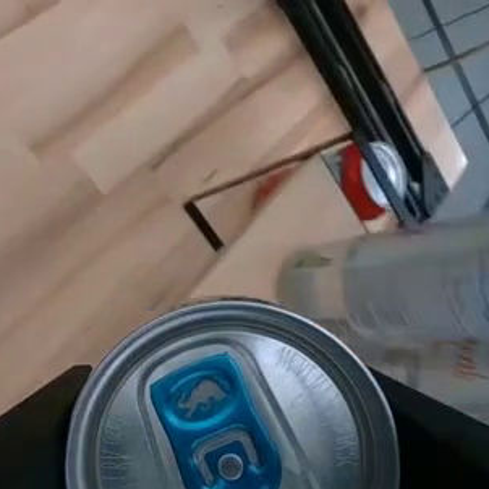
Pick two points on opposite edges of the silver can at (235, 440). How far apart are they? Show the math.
Physical size ≈ 5.1 cm
Endpoints: (68, 440), (395, 440)
Apparent size = 395 - 68 = 327 px
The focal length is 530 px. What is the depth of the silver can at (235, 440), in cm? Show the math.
Distance from the camera = focal length · physical size / apparent size = 530 · 5.1 / 327 = 8.3 cm
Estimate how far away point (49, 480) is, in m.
0.075
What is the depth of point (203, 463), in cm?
8.0
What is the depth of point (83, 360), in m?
0.395
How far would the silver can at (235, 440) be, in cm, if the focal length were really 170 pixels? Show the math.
Distance from the camera = focal length · physical size / apparent size = 170 · 5.1 / 327 = 2.7 cm
